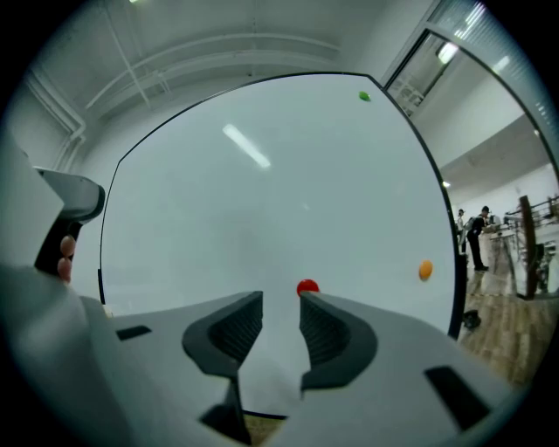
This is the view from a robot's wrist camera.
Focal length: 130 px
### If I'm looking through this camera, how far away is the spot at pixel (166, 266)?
approximately 21.2 centimetres

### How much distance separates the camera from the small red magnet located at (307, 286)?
approximately 17.2 centimetres

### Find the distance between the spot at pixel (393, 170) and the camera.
approximately 17.9 centimetres

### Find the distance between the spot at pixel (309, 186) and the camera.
approximately 19.7 centimetres

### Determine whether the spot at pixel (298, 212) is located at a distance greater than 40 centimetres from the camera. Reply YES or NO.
NO

